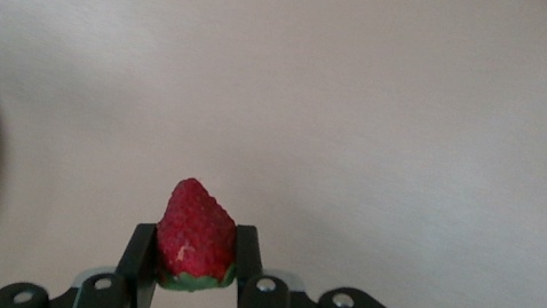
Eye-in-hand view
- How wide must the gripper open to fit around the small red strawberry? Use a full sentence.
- The small red strawberry has a width of 1.0in.
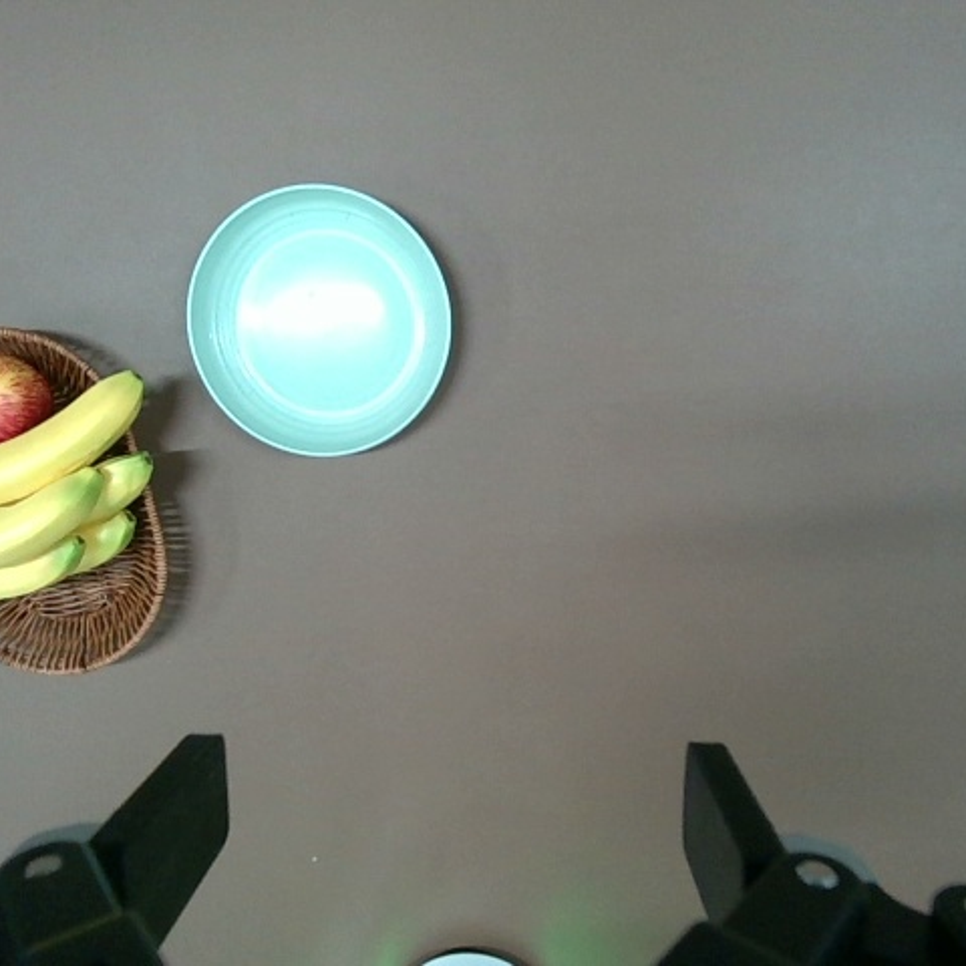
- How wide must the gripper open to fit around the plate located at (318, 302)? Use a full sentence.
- The plate located at (318, 302) has a width of 7.7in.
